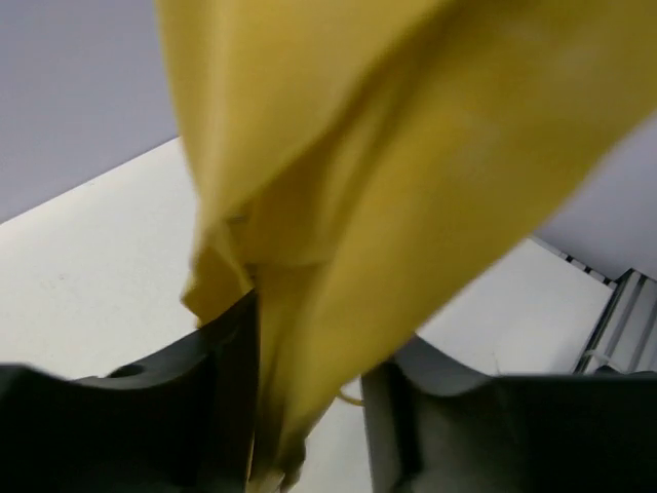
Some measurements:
What's the spatial distance between the surface at column 153, row 363 and the surface at column 645, row 158? [centimeters]

62.7 centimetres.

Estimate the camera's range to the surface at column 213, row 439. [centimeters]

7.9 centimetres.

Do you think the surface at column 629, row 302 or the surface at column 153, row 363 is closer to the camera?

The surface at column 153, row 363.

Could you estimate how far the surface at column 465, row 339 is from the camera? [centimeters]

51.0 centimetres.

From this vantage point, how far off is the surface at column 645, row 158? [centimeters]

50.6 centimetres.

Let me know the depth of the surface at column 107, row 349. [centimeters]

46.4 centimetres.

Please give distance of the surface at column 465, row 339 from the surface at column 629, row 302. [centimeters]

26.2 centimetres.

